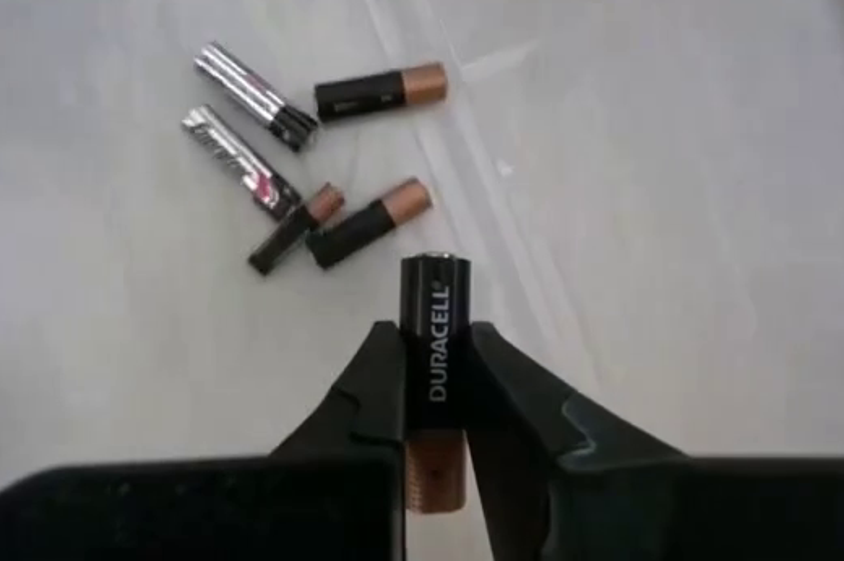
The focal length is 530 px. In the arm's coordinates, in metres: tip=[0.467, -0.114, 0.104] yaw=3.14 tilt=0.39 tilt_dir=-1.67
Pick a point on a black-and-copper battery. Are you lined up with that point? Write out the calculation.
Black-and-copper battery: pixel (427, 349)
Spot straight below the gripper: (411, 324)
Offset right in the image ≈ -0.005 m, after correcting for the viewing angle (in raw pixels, the point is right of the landing spot)
Offset up in the image ≈ 0.004 m
Image right, in the arm's axes = (cos(yaw), sin(yaw)) = (cos(3.14), sin(3.14)) = (-1.000, 0.002)
Image up, in the arm's axes = (-sin(yaw), cos(yaw)) = (-0.002, -1.000)
Move = offset right · image right + offset up · image up = -0.005 · (-1.000, 0.002) + 0.004 · (-0.002, -1.000) = (0.005, -0.004) m
Target = tip + move = (0.467, -0.114) + (0.005, -0.004) = (0.472, -0.118) m
Length of the move = √(0.005² + (-0.004)²) = 0.006 m
Lined up (within 0.02 m)? 0.006 < 0.02, so yes
